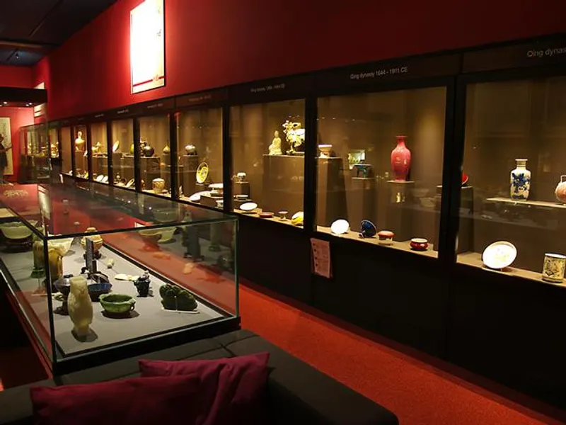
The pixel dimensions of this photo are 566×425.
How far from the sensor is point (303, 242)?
4230 mm

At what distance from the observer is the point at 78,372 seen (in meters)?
1.65

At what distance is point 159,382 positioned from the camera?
1429 mm

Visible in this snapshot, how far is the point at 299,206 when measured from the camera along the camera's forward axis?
449cm

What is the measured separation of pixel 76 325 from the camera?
1894 millimetres

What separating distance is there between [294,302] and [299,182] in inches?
39.7

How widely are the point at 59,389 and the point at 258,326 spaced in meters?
2.45

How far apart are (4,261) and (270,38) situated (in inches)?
108

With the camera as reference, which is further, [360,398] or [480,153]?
[480,153]

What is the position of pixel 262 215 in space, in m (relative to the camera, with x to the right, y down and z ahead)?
(-0.19, 0.03, 4.74)

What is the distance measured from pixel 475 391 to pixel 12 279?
2515 millimetres

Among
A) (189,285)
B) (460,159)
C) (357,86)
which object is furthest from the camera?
(357,86)

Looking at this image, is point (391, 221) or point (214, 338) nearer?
point (214, 338)

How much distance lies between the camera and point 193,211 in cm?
245

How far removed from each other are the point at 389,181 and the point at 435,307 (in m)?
1.06

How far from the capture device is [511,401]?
2730 mm

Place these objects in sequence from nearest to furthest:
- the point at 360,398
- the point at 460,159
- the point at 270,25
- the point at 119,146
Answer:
the point at 360,398 < the point at 460,159 < the point at 270,25 < the point at 119,146

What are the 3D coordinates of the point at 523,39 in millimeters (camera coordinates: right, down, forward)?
(1205, -867, 2627)

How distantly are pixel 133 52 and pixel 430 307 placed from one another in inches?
221

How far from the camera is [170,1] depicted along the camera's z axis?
20.0 feet

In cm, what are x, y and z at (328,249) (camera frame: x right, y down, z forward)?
(34, 28, 393)

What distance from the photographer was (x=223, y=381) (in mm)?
1500

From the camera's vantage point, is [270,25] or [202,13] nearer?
[270,25]
